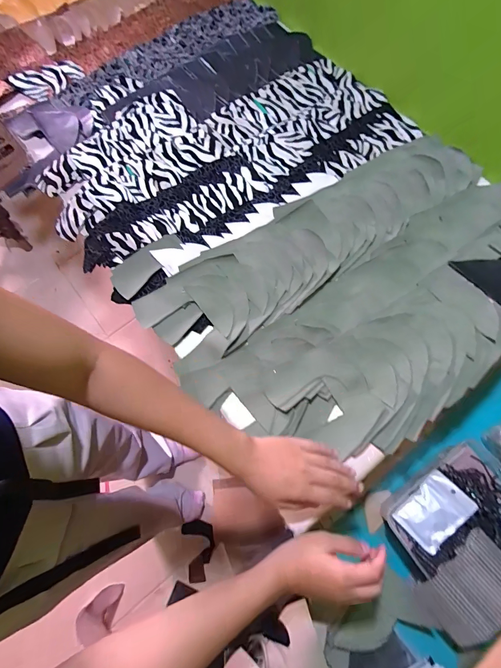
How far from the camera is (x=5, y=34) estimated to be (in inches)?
29.38

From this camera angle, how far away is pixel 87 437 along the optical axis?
0.622 metres

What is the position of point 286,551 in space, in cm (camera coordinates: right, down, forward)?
(4.1, 24.5, 37.6)

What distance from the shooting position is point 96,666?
0.914 ft

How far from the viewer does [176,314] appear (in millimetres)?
524

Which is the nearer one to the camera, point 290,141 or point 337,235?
point 337,235

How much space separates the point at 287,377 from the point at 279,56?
0.722m

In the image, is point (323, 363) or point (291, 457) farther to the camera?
point (323, 363)

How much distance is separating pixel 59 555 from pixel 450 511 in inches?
23.04

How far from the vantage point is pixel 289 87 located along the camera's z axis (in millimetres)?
671

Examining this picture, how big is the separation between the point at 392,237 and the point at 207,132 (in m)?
0.390

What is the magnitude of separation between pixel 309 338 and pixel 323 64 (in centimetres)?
59.6

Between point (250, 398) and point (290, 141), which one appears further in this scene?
point (290, 141)

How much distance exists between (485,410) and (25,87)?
111.4 cm

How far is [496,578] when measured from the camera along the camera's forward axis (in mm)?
440

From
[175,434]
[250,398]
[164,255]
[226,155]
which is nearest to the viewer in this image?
[175,434]

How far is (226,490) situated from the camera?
111.4cm

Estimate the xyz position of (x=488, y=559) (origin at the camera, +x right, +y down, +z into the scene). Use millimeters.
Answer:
(323, 306, 454)

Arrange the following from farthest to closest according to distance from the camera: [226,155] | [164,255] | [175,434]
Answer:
[226,155], [164,255], [175,434]

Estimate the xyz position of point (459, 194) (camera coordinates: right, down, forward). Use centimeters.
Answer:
(36.5, -24.4, 58.5)

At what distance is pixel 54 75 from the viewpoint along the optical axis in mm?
713

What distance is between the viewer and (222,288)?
21.02 inches

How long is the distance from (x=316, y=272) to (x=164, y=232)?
26.6cm
